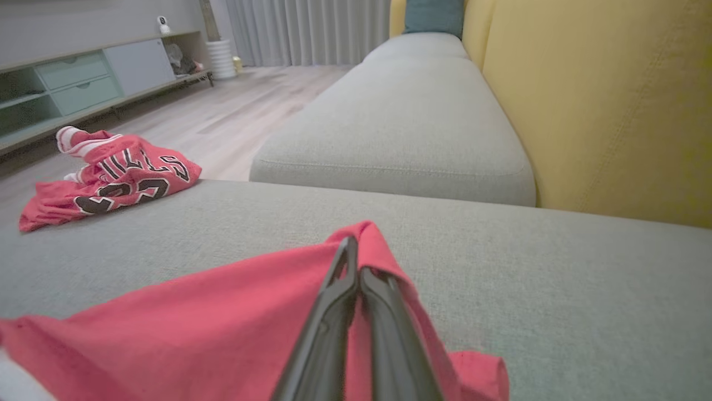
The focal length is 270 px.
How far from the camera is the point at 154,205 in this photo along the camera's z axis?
1.168 feet

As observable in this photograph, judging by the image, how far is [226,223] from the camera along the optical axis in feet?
1.000

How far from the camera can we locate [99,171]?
15.03 inches

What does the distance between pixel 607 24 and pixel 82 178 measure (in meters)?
0.764

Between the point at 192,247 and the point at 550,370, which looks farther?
the point at 192,247

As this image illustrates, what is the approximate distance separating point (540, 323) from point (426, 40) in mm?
2024

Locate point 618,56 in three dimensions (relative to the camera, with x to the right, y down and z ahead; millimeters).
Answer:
(322, -204, 318)

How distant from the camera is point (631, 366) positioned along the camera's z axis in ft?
0.527

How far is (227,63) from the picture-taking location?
9.526ft

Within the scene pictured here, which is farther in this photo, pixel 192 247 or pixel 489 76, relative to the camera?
pixel 489 76

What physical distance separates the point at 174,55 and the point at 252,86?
2.220ft

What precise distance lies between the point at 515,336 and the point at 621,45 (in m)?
0.388

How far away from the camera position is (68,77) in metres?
1.573

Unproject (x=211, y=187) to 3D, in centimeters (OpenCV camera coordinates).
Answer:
(-21.4, -5.2, 40.1)

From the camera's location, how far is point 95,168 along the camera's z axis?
0.394 m

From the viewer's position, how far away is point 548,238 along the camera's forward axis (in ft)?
0.861

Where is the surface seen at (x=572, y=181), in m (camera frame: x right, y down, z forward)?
(0.331, -0.064, 0.412)

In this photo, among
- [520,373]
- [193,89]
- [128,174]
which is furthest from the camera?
[193,89]

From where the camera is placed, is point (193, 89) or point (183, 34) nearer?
point (183, 34)

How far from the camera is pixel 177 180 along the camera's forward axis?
0.384 m

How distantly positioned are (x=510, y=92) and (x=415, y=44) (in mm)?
1121

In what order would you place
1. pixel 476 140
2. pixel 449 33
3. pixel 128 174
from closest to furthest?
pixel 128 174 < pixel 476 140 < pixel 449 33

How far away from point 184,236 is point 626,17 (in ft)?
1.884
